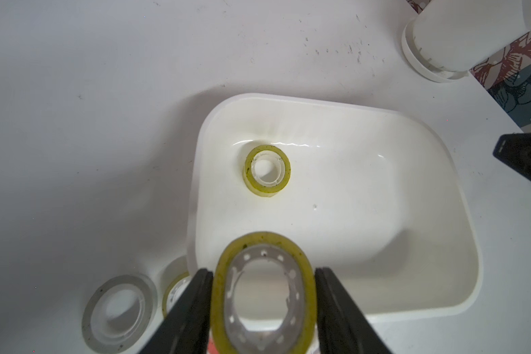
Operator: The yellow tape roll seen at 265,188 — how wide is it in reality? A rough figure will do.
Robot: around 48 millimeters
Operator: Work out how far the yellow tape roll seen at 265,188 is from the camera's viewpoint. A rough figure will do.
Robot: around 223 millimeters
